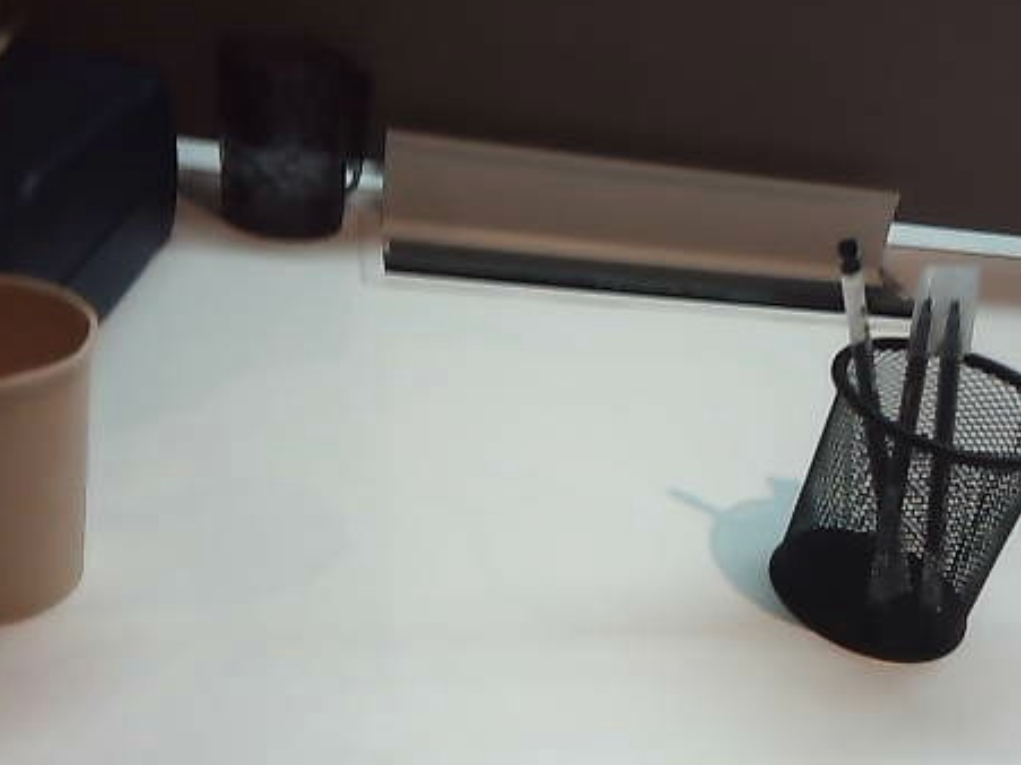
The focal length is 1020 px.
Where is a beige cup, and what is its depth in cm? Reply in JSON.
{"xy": [10, 336], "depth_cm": 34.1}
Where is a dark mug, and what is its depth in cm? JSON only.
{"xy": [293, 93], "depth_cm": 59.0}
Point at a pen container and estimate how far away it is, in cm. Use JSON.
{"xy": [951, 490], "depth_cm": 35.9}
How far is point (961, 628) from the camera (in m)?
0.414
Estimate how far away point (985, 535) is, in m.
0.374
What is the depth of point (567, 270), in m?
0.670
